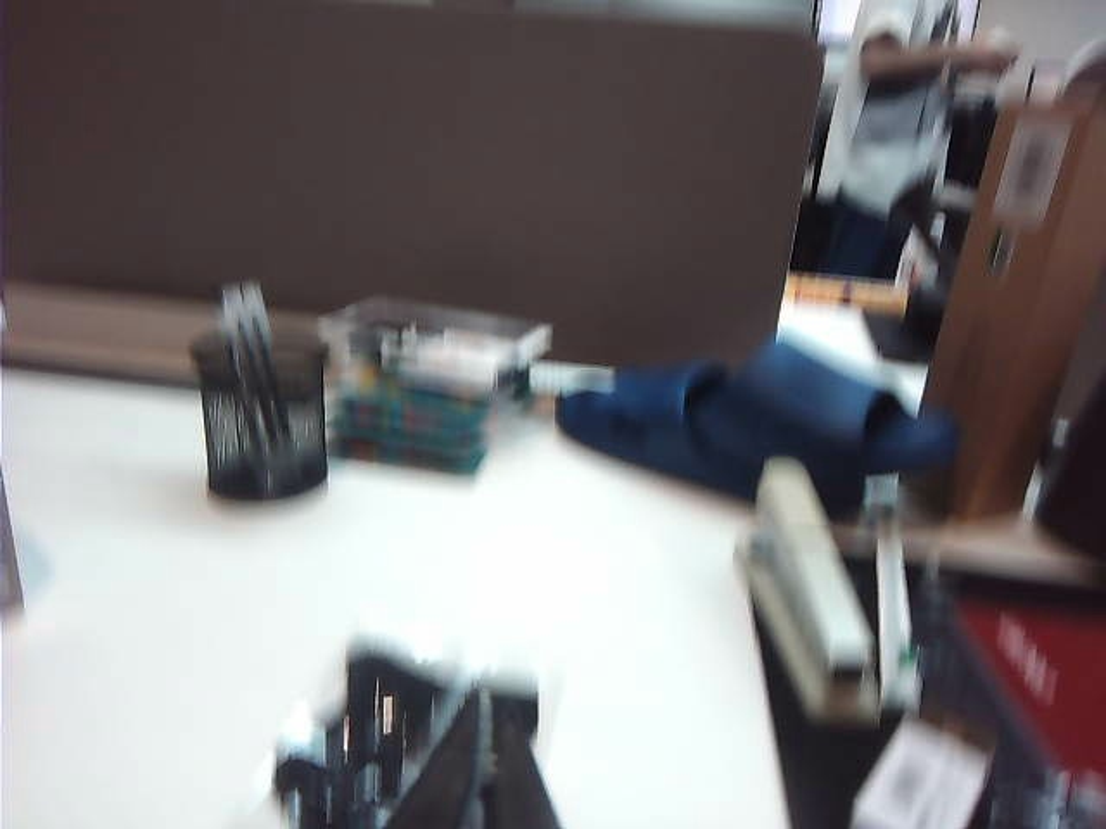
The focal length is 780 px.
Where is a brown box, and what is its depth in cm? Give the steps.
Location: (1034, 249)
Endpoints: (963, 516), (1074, 105)
Size in the image = √((1074 − 963)² + (516 − 105)²) = 426 px
True size ≈ 29.3 cm
Distance = focal length × true size ÷ size in the image = 780 × 29.3 ÷ 426 = 53.6 cm
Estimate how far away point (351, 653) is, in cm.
41.2
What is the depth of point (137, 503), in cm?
53.9
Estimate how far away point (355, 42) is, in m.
0.714
